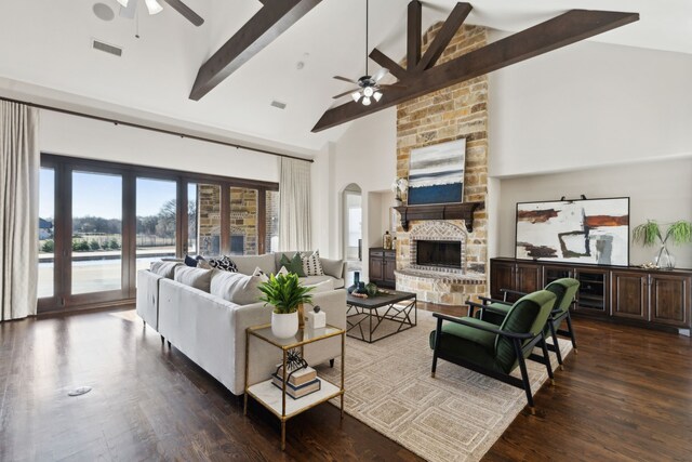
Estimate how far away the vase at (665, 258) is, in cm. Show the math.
Edge pixels: (664, 245), (664, 268)
Physical size ≈ 31.1 cm
Size in the image = 268 - 245 = 23 px
Focal length ≈ 320 px
Distance from the camera = focal length × physical size / size in the image = 320 × 31.1 / 23 = 432.7 cm
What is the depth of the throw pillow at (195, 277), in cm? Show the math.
Edge pixels: (174, 274), (210, 280)
Physical size ≈ 35.9 cm
Size in the image = √((210 - 174)² + (280 - 274)²) = 36 px
Distance from the camera = focal length × physical size / size in the image = 320 × 35.9 / 36 = 319.1 cm
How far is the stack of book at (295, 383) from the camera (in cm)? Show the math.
Edge pixels: (271, 381), (321, 381)
Physical size ≈ 33.1 cm
Size in the image = 321 - 271 = 50 px
Distance from the camera = focal length × physical size / size in the image = 320 × 33.1 / 50 = 211.8 cm
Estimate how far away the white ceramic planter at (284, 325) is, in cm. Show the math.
Edge pixels: (271, 325), (298, 325)
Physical size ≈ 18.2 cm
Size in the image = 298 - 271 = 27 px
Distance from the camera = focal length × physical size / size in the image = 320 × 18.2 / 27 = 215.7 cm
